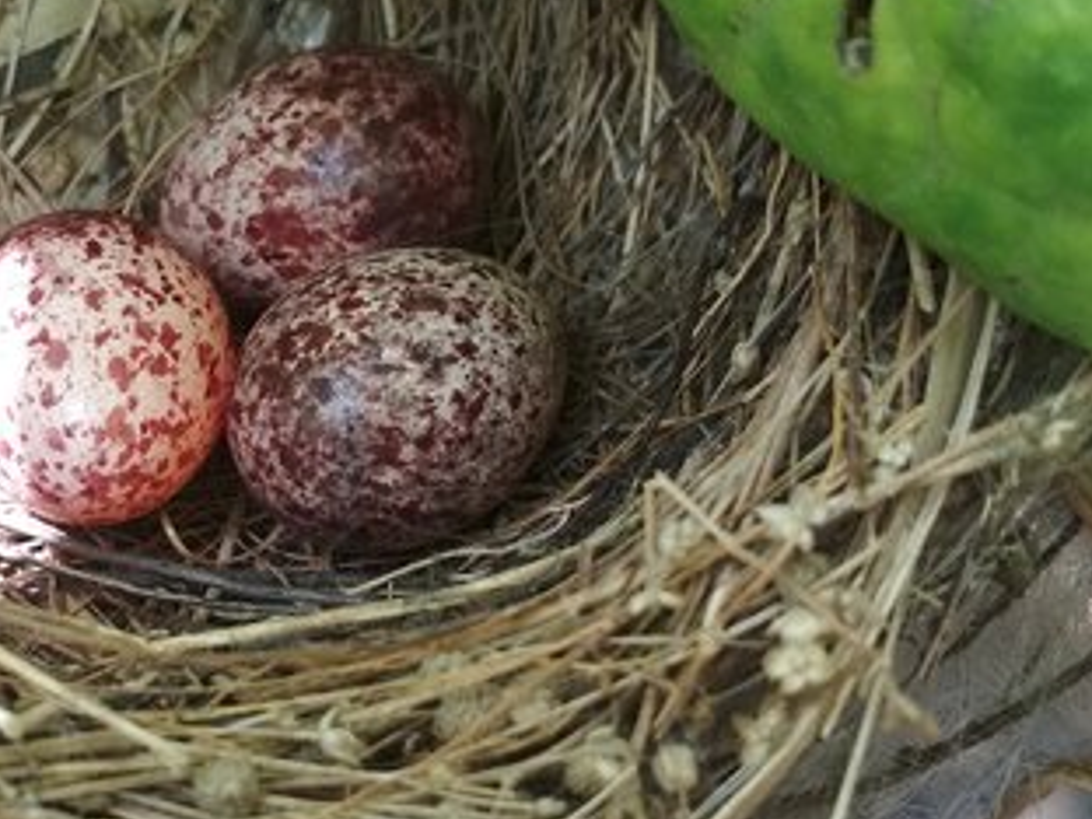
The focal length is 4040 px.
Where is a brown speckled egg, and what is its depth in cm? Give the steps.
Location: (323, 169)
Edges: (159, 222), (477, 124)
Size in pixels = √((477 − 159)² + (222 − 124)²) = 333 px
Real size ≈ 2.0 cm
Distance from the camera = focal length × real size / size in pixels = 4040 × 2.0 / 333 = 24.3 cm
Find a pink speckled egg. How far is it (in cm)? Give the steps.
Location: (397, 397)
Edges: (243, 477), (551, 316)
Size in pixels = √((551 − 243)² + (477 − 316)²) = 348 px
Real size ≈ 2.0 cm
Distance from the camera = focal length × real size / size in pixels = 4040 × 2.0 / 348 = 23.2 cm
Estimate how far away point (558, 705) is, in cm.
21.0
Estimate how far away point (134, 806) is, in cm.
21.0
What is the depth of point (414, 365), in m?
0.23
